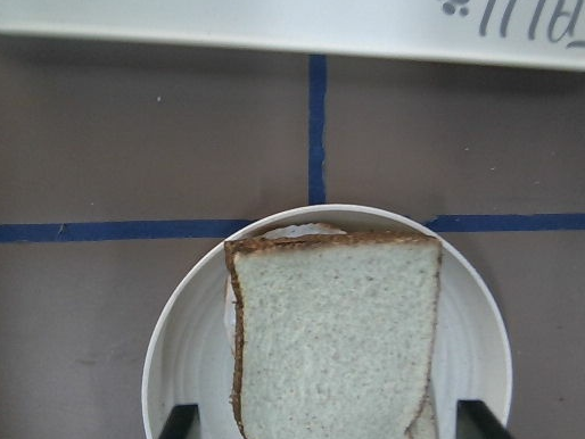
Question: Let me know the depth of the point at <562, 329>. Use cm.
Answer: Its depth is about 31.6 cm.

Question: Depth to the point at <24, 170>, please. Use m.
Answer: The depth is 0.283 m.

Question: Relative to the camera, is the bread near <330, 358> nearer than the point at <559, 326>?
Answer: yes

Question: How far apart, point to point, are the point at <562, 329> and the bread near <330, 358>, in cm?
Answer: 15.8 cm

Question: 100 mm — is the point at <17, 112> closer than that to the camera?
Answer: no

